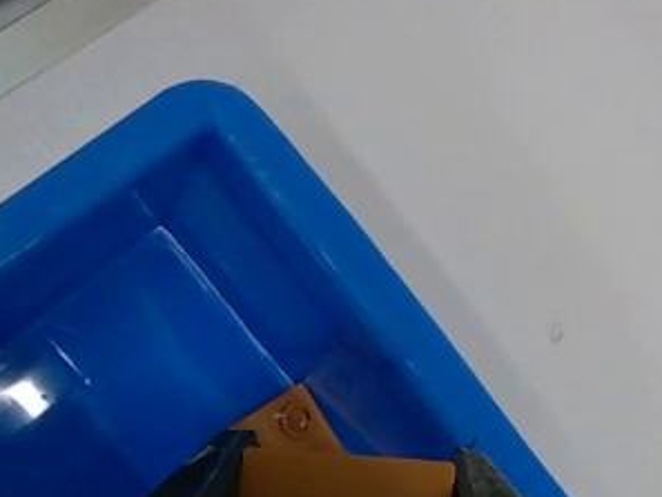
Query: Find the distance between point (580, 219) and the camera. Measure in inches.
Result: 11.6in.
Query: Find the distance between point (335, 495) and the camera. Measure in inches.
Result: 4.9in.
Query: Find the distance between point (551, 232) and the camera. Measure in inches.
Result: 11.5in.
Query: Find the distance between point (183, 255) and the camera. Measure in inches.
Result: 9.7in.
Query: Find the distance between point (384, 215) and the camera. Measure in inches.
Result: 10.8in.
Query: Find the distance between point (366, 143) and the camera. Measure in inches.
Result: 10.9in.
